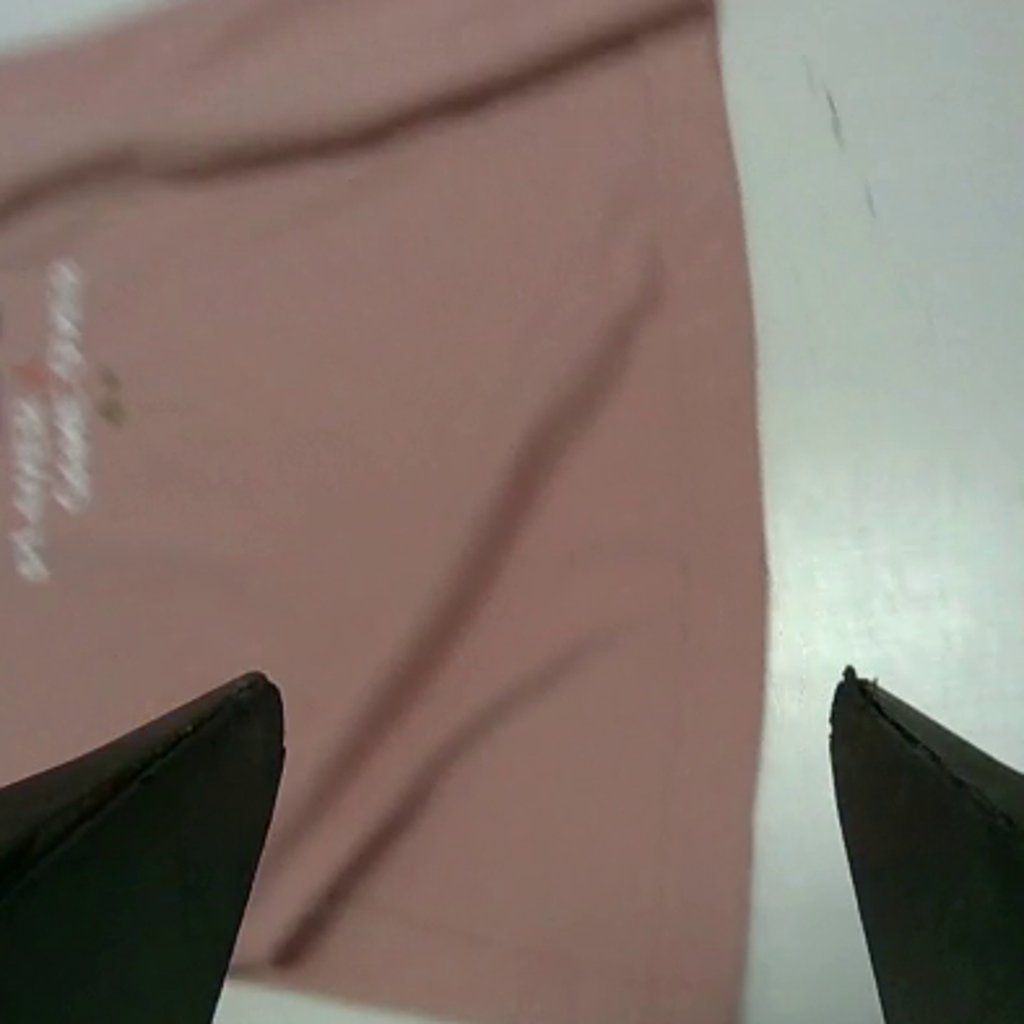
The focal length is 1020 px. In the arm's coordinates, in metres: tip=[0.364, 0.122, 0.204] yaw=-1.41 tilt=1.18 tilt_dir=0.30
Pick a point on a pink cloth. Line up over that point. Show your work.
Pink cloth: at (281, 326)
Spot straight below the gripper: (766, 793)
Gap right in the picture ≈ -0.183 m
Gap up in the picture ≈ 0.185 m
Picture right, in the arm's axes = (cos(yaw), sin(yaw)) = (cos(-1.41), sin(-1.41)) = (0.160, -0.987)
Picture up, in the arm's axes = (-sin(yaw), cos(yaw)) = (0.987, 0.160)
Move = gap right × picture right + gap up × picture up = -0.183 × (0.160, -0.987) + 0.185 × (0.987, 0.160) = (0.153, 0.210) m
New position = tip + move = (0.364, 0.122) + (0.153, 0.210) = (0.517, 0.332) m
Length of the move = √(0.153² + 0.210²) = 0.260 m
Already lined up (within 0.02 m)? 0.260 ≥ 0.02, so no
